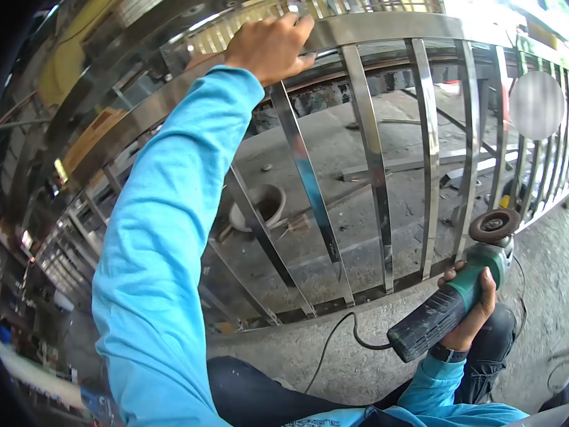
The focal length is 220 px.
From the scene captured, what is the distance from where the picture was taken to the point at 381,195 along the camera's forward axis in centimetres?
39.0

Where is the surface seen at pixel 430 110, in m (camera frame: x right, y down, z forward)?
(0.254, -0.186, 0.292)

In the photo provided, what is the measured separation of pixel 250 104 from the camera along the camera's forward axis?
214 mm

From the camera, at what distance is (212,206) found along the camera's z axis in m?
0.23

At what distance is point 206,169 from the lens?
0.21 m

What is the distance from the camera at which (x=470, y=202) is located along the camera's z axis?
389mm

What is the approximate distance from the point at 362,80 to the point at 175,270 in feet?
1.14

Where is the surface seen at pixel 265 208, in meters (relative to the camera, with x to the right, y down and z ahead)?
(-0.097, -0.026, 1.111)

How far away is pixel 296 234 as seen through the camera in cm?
105.9

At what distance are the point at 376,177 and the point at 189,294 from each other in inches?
13.69

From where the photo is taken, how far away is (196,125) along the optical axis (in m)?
0.18

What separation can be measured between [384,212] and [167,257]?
15.34 inches

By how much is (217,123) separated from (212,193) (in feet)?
0.24

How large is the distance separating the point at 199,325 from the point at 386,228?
1.328ft

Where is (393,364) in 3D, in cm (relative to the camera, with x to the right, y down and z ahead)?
(35.7, 51.6, 54.5)

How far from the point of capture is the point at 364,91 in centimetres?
28.4

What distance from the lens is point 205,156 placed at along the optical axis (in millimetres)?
202
